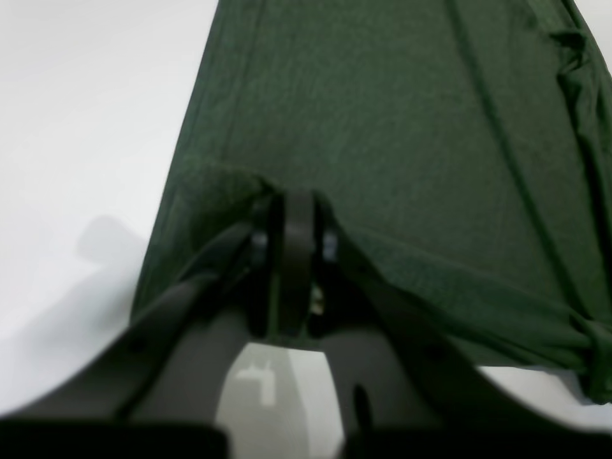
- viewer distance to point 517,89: 339 mm
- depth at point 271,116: 211 mm
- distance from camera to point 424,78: 279 mm
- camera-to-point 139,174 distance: 172 mm
